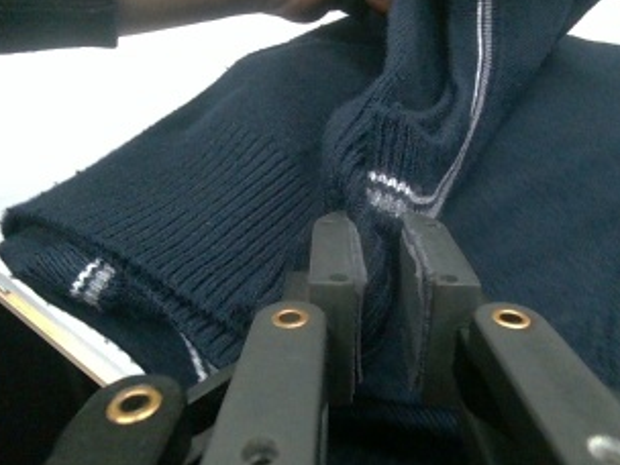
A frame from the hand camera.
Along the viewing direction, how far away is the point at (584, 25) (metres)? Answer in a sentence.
From where the picture was taken, the point at (584, 25) is about 0.355 metres away.

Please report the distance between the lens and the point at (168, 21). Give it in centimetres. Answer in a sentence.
The range from the camera to the point at (168, 21) is 17.4 centimetres.

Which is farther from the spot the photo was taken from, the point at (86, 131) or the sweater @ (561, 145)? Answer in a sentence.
As for the point at (86, 131) and the sweater @ (561, 145), the farther away is the point at (86, 131).

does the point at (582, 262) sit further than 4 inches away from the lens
Yes.

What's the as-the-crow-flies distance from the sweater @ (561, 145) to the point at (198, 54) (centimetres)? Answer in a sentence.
The point at (198, 54) lies at a distance from the sweater @ (561, 145) of about 24.6 centimetres.

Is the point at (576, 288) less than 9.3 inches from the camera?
Yes.

